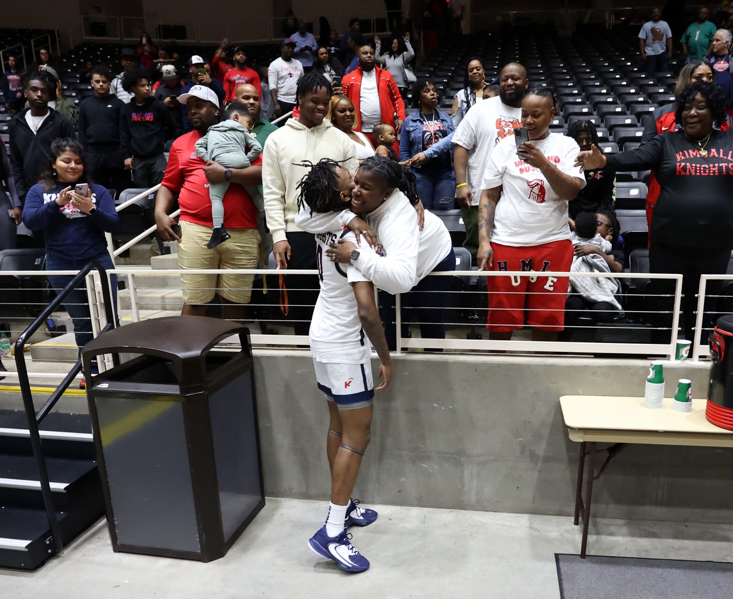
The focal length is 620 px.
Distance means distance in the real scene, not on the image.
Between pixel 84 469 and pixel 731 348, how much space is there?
11.5 ft

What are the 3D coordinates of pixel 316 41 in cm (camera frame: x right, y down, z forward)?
(-116, -601, 1439)

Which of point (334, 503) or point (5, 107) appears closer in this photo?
point (334, 503)

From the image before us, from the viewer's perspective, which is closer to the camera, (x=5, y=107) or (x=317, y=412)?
(x=317, y=412)

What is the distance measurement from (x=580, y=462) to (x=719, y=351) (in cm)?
91

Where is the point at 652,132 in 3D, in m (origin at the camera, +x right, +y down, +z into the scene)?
(2.18, -1.28, 4.72)

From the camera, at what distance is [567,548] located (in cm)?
336

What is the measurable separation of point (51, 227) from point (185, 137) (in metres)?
1.05

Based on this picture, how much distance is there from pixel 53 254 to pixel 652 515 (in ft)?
13.3

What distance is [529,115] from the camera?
129 inches

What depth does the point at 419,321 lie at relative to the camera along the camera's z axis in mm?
3668

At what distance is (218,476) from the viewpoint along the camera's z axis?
3268 millimetres

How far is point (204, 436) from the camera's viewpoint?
3.13 metres

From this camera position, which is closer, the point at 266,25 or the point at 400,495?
the point at 400,495

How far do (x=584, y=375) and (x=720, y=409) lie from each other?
0.69 m

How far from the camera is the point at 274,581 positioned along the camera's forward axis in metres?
3.16

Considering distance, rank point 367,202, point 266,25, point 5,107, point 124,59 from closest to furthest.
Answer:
1. point 367,202
2. point 124,59
3. point 5,107
4. point 266,25

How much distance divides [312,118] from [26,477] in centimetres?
267

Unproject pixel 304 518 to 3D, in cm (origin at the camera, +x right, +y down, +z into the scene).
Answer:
(-37, 132, 372)

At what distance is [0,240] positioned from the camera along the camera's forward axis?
5.36 m

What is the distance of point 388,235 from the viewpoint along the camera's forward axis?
9.41 feet

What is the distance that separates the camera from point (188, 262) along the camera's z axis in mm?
3998

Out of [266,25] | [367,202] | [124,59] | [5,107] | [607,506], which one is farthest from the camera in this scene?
[266,25]
